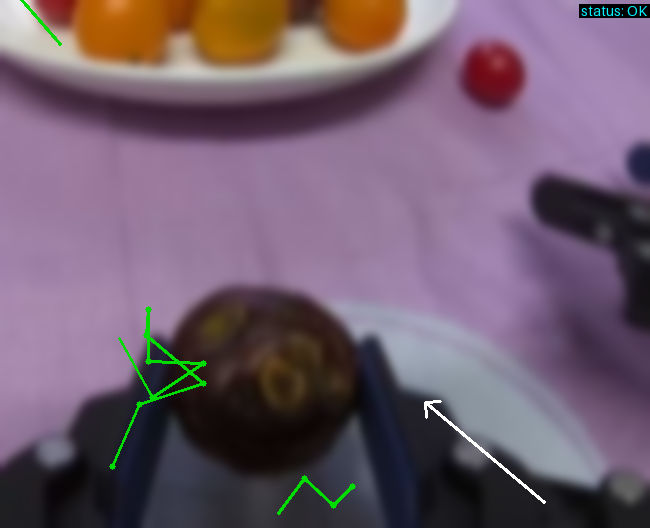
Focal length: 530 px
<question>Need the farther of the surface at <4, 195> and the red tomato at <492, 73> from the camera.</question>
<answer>the red tomato at <492, 73></answer>
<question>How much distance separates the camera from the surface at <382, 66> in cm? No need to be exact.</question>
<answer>18 cm</answer>
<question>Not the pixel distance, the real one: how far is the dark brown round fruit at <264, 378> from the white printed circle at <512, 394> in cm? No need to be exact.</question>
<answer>9 cm</answer>
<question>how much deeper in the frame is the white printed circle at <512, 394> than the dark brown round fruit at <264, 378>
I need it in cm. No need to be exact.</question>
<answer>6 cm</answer>
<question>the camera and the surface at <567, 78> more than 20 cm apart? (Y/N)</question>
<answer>Y</answer>
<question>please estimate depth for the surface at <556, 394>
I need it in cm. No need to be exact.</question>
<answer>16 cm</answer>
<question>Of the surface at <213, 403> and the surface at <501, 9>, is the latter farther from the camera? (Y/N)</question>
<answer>Y</answer>
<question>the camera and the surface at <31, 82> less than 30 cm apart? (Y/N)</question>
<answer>Y</answer>
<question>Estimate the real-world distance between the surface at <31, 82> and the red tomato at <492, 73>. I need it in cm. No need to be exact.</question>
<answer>20 cm</answer>
